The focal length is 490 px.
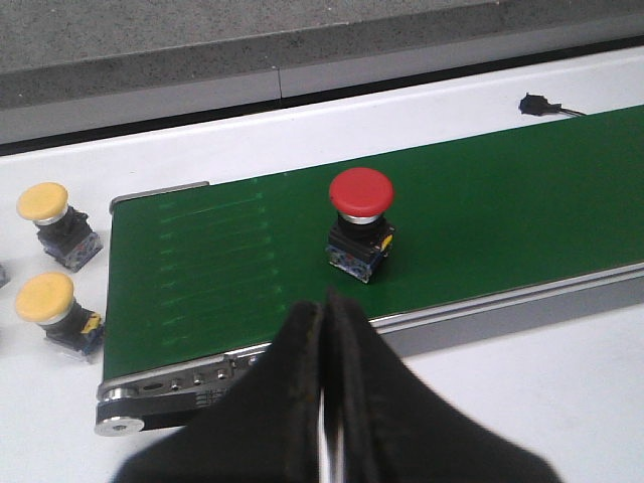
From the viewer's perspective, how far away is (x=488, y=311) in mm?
343

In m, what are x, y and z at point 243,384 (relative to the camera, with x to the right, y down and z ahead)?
(-0.013, 0.026, 0.078)

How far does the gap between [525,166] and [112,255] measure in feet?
1.070

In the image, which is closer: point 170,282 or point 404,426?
point 404,426

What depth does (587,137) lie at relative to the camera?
416 millimetres

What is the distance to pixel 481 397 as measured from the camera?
353 mm

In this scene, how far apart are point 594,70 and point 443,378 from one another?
0.438 m

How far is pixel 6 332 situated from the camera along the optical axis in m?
0.400

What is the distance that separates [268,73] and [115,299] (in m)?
0.301

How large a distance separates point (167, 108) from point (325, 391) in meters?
0.491

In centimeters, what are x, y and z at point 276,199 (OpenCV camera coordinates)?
(-3.7, -1.5, 39.0)

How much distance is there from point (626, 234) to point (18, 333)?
46.8cm

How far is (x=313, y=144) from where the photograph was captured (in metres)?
0.529

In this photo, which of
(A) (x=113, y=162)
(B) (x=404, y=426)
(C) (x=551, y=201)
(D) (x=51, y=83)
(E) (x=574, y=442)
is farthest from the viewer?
(A) (x=113, y=162)

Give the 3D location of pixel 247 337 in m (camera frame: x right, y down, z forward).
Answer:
(-0.049, 0.076, 0.317)

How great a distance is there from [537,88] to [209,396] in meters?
0.490

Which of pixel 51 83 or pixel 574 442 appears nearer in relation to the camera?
pixel 574 442

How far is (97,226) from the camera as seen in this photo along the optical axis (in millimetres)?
468

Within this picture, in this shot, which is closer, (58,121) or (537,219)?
(537,219)

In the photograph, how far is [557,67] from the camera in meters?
0.596

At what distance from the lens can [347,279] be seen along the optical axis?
0.340m

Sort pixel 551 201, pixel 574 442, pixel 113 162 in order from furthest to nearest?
pixel 113 162 → pixel 551 201 → pixel 574 442

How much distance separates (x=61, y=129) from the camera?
1.752ft
